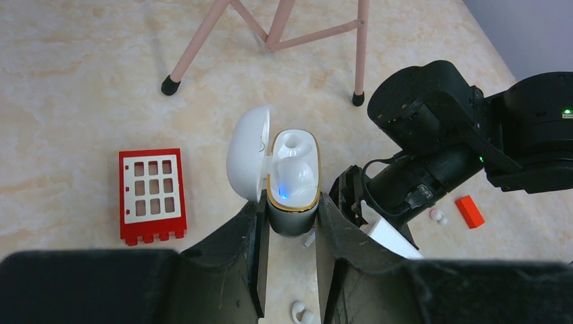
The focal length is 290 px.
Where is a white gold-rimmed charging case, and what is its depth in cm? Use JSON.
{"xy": [281, 171], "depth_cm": 11.8}
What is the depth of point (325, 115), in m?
0.473
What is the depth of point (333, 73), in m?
0.514
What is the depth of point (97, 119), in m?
0.355
